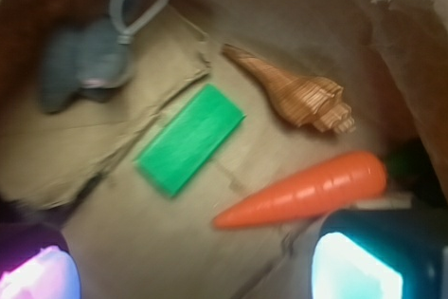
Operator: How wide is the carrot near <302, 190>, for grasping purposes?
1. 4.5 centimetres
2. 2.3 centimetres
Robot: 2
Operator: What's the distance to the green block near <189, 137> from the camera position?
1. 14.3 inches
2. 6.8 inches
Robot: 2
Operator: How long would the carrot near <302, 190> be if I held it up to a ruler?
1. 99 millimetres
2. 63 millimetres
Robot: 1
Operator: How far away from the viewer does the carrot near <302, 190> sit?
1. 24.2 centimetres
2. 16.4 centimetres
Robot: 2
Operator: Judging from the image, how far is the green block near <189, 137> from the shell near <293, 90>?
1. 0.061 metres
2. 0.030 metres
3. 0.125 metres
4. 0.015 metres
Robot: 1
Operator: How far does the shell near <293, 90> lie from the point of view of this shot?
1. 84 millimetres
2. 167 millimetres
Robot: 2
